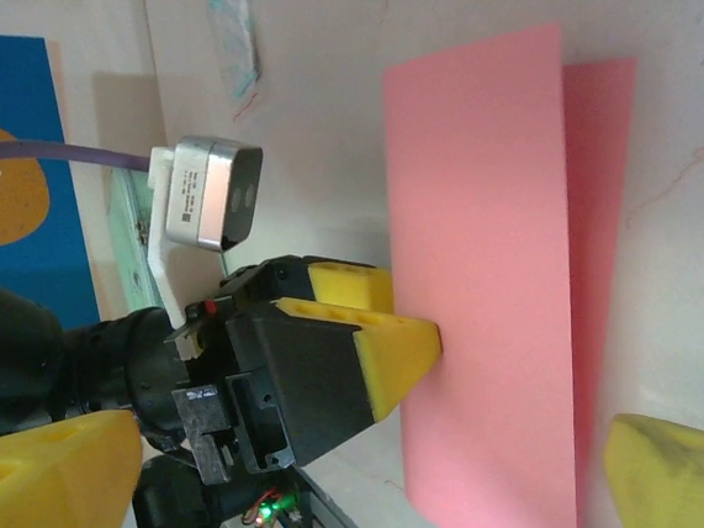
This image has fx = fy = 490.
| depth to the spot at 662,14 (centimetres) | 13 |
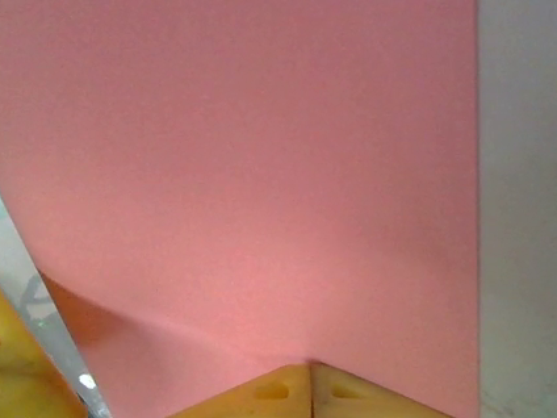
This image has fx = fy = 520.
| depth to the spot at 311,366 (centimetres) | 9 |
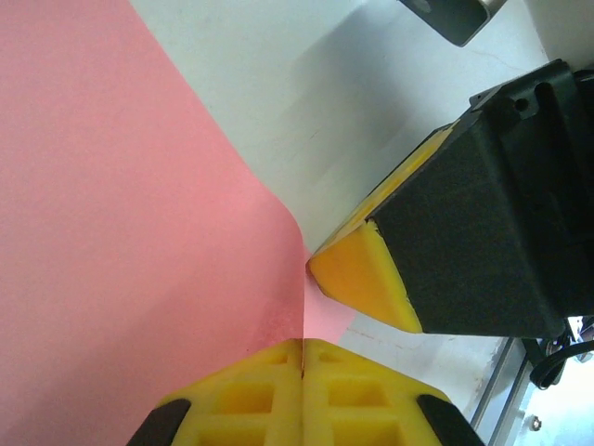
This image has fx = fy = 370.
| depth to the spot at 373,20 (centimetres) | 15 |
